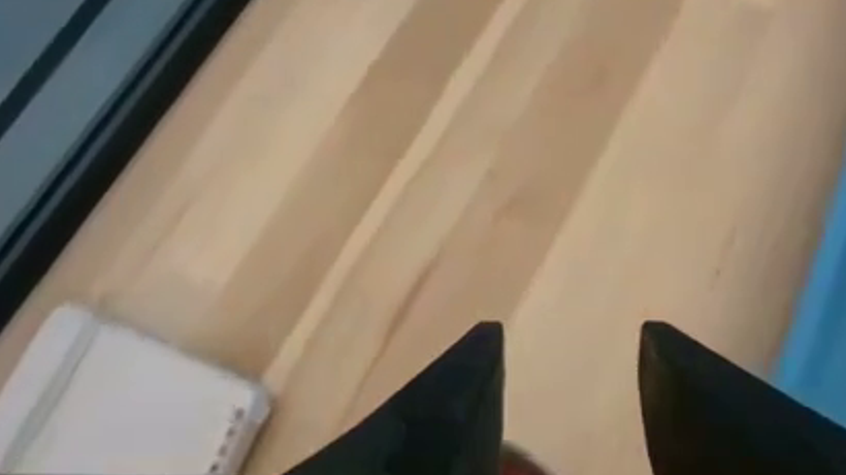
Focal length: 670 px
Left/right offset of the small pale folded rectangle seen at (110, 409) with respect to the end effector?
For the small pale folded rectangle seen at (110, 409): 20 centimeters left.
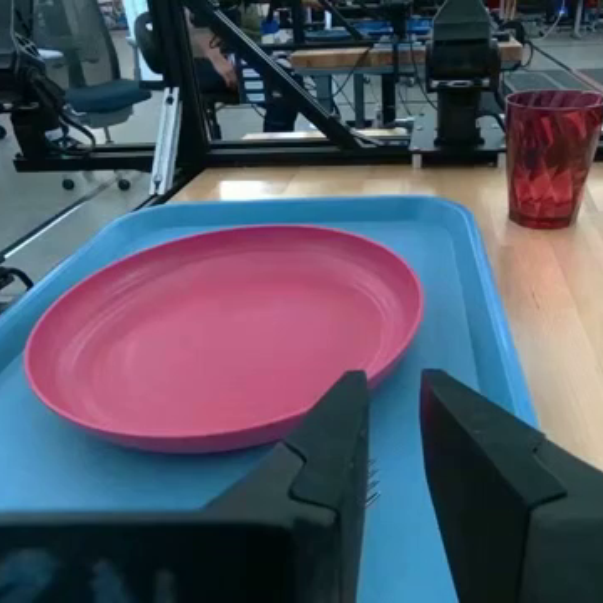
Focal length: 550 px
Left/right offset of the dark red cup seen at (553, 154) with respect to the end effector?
For the dark red cup seen at (553, 154): 16 centimeters right.
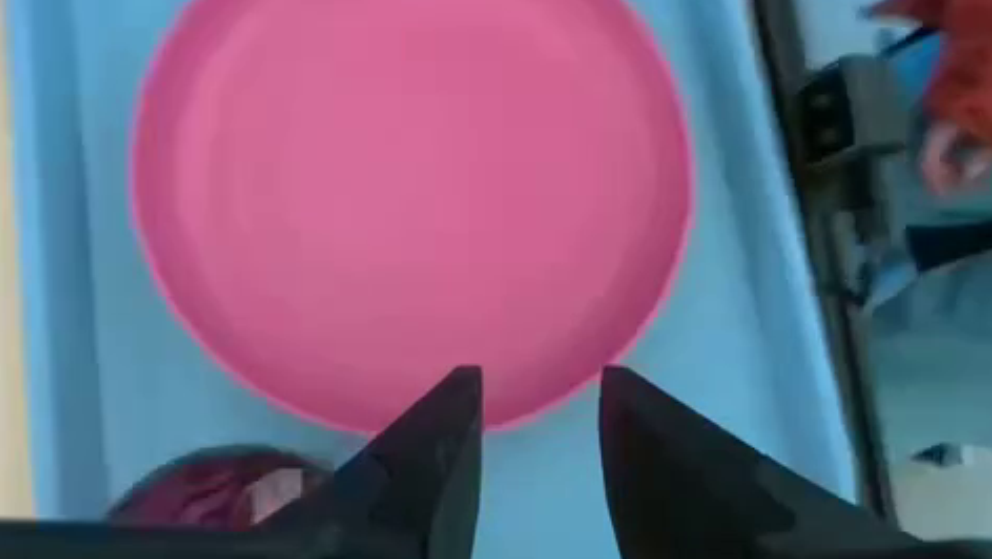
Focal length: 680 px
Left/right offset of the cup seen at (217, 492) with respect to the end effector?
For the cup seen at (217, 492): 10 centimeters left.
